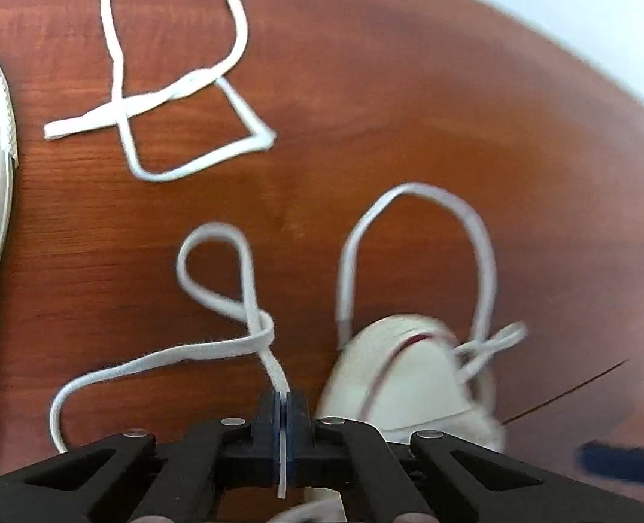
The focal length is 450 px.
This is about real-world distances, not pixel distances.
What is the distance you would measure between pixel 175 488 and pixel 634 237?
646 mm

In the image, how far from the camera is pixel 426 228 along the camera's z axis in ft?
0.988

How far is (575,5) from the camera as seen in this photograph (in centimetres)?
52.9

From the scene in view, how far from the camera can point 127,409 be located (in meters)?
0.177

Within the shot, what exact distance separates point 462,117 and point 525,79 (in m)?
0.196

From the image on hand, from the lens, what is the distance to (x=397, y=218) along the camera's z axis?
0.953ft

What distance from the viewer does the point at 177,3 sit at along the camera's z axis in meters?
0.271

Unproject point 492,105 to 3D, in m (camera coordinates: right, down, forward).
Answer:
(0.171, -0.157, 0.413)

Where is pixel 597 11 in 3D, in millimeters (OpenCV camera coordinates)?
(442, -403, 539)

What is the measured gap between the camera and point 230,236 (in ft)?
0.755

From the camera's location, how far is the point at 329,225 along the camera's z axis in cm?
26.2

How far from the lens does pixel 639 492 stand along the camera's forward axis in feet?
1.179

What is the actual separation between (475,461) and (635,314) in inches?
19.82

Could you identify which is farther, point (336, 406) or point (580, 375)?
point (580, 375)

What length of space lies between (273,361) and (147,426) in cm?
6.9

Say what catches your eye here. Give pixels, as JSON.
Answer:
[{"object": "loose spare lace", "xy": [179, 94]}]

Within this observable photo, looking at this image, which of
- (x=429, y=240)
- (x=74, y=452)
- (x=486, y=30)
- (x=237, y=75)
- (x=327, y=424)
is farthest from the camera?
(x=486, y=30)

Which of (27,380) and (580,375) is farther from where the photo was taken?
(580,375)
